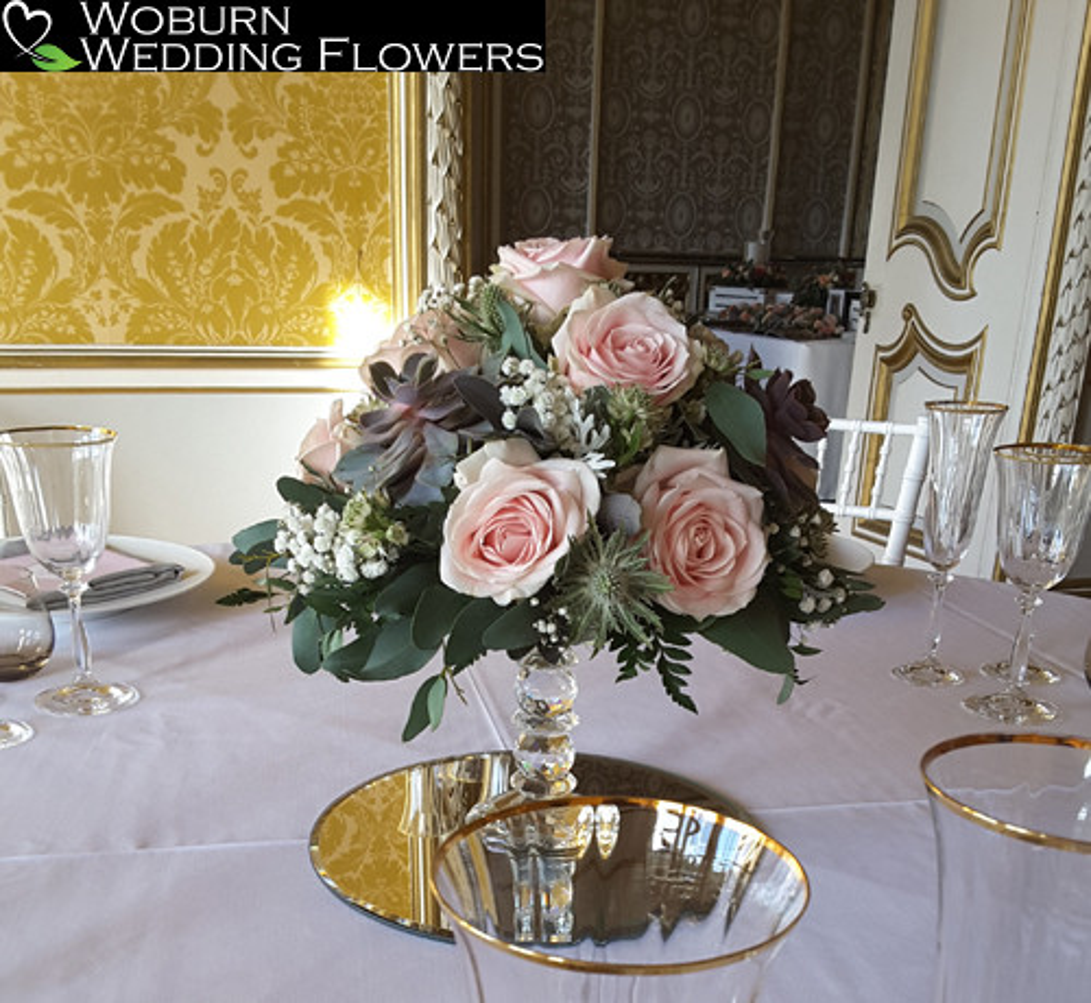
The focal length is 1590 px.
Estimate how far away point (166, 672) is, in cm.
108.5
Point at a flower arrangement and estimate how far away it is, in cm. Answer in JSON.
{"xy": [555, 493], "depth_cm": 76.3}
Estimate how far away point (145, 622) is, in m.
1.18
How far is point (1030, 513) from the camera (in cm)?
107.7
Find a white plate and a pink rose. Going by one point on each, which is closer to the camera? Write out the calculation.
White plate: at (156, 557), depth ~ 130.6 cm
Pink rose: at (701, 530), depth ~ 78.0 cm
Depths: 78.0 < 130.6
Closer to the camera: pink rose
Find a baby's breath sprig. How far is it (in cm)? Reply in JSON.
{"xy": [341, 541], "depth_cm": 80.6}
